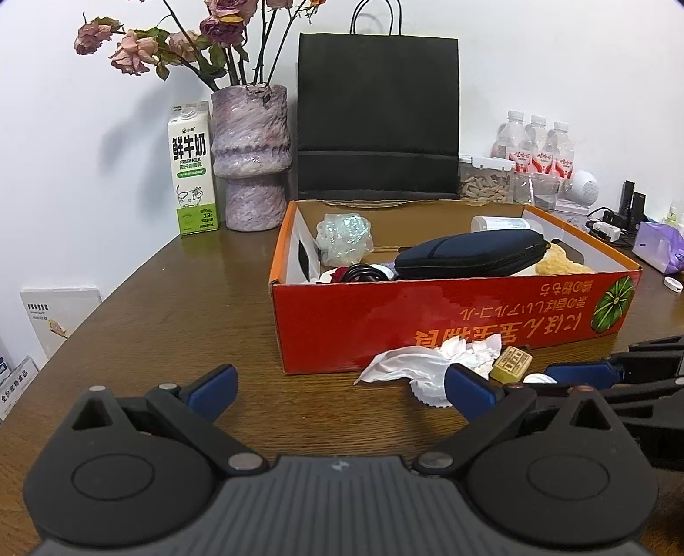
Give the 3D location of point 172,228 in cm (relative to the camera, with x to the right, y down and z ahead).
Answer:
(-36.8, -11.0, 63.5)

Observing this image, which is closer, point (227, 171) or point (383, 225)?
point (383, 225)

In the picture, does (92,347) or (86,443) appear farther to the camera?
(92,347)

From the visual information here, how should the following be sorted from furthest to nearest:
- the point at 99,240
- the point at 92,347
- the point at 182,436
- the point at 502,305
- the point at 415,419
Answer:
the point at 99,240
the point at 92,347
the point at 502,305
the point at 415,419
the point at 182,436

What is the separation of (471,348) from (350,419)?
0.301 ft

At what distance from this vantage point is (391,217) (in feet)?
1.343

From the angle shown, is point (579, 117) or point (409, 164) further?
point (579, 117)

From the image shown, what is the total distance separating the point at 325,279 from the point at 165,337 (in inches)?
6.42

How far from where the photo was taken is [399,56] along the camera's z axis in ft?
1.371

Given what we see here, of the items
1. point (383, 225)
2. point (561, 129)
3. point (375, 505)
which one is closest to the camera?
point (375, 505)

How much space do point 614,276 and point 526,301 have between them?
0.102 metres

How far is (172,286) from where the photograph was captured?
0.351m

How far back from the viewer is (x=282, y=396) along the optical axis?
202 mm

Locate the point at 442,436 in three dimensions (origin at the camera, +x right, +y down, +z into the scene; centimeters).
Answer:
(5.9, 9.2, 16.7)

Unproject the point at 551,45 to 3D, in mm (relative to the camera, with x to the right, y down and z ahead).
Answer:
(461, -518, 464)

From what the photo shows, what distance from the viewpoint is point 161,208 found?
24.21 inches

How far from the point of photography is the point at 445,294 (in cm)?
19.3

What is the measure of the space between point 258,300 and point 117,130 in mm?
580

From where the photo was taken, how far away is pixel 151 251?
2.149 feet

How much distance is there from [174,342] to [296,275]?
127mm

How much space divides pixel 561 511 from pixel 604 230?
727 millimetres

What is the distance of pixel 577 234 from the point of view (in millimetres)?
309

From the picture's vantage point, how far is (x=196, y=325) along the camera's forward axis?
0.278 m
